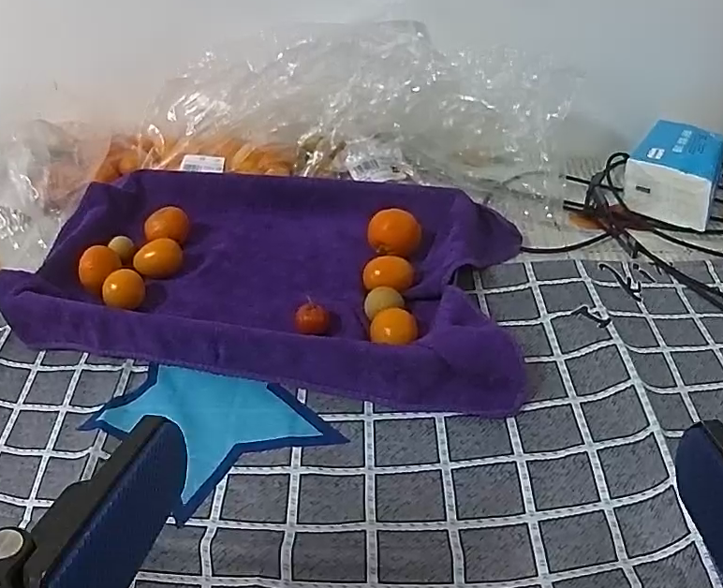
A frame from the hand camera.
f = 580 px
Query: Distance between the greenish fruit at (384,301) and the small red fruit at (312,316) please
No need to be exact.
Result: About 50 millimetres.
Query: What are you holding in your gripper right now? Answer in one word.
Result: Nothing
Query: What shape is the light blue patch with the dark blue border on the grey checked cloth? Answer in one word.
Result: Star
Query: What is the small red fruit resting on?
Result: On the purple cloth
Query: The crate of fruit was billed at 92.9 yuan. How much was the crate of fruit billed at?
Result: The crate of fruit was billed at 92.9 yuan.
